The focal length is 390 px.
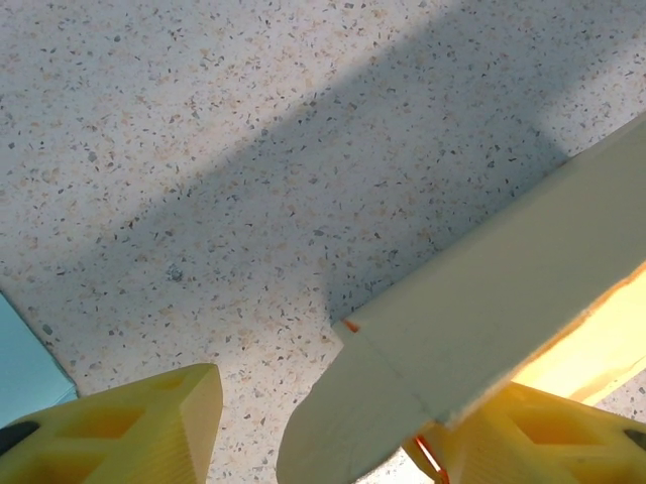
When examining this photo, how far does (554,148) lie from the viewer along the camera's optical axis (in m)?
0.208

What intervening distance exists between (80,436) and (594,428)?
0.277 feet

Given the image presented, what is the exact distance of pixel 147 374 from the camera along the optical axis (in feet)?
0.605

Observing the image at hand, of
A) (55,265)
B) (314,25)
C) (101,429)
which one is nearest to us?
(101,429)

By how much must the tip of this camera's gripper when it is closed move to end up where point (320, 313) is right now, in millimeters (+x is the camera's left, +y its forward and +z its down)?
(2, 99, 1)

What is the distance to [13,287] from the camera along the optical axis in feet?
0.606

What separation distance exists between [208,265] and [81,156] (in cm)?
8.4

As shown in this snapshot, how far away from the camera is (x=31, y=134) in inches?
7.57

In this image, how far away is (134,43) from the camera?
200 mm

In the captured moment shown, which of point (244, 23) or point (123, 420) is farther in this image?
point (244, 23)

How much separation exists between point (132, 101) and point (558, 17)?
0.769 feet

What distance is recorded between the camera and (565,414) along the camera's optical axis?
6.9 centimetres

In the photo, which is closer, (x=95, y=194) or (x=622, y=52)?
(x=95, y=194)

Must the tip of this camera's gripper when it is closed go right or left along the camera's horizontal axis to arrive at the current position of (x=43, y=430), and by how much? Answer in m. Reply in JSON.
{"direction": "left", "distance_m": 0.046}

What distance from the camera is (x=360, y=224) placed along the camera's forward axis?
0.198 meters

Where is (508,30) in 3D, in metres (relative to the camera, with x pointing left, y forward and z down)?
(-0.102, 0.213, -0.116)

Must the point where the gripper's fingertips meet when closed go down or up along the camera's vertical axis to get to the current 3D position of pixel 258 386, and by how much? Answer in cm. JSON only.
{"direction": "down", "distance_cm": 3.5}

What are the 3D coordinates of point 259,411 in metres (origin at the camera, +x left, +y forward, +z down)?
(0.030, 0.186, 0.081)

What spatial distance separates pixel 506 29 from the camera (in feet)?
0.700

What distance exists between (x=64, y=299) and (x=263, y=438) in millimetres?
116

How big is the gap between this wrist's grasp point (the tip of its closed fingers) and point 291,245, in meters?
0.108

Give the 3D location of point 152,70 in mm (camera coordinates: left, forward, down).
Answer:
(87, 199, -88)

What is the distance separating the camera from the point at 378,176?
201mm

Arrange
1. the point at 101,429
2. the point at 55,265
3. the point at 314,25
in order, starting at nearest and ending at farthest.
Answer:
the point at 101,429 < the point at 55,265 < the point at 314,25

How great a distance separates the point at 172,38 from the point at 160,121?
0.045 m
